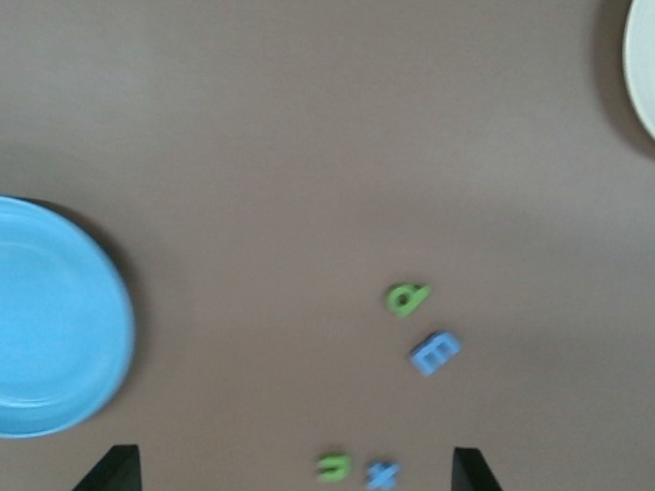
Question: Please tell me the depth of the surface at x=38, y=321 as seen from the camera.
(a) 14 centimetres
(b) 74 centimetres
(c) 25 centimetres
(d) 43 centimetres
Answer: (d)

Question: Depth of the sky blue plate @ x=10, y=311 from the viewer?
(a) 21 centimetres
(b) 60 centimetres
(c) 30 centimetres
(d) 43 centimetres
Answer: (d)

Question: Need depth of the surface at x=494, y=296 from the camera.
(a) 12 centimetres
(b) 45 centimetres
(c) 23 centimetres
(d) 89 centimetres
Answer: (b)

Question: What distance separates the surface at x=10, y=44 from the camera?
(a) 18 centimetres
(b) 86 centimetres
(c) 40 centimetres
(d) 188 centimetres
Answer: (c)

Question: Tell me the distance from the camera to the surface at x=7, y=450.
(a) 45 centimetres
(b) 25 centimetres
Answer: (a)

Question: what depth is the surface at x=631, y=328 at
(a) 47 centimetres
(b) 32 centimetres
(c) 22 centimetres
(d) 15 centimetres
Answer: (a)

